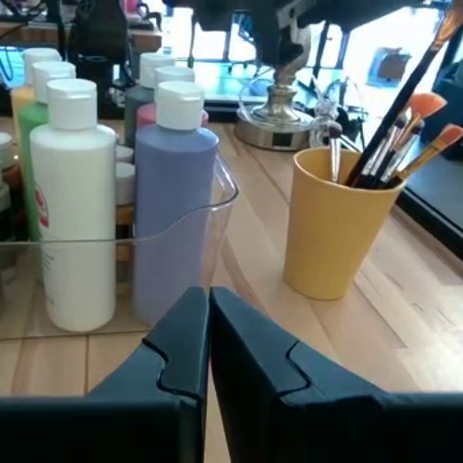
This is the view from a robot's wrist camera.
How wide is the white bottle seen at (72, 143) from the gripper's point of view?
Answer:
4.5 cm.
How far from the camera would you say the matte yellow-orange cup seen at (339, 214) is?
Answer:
30.2 cm.
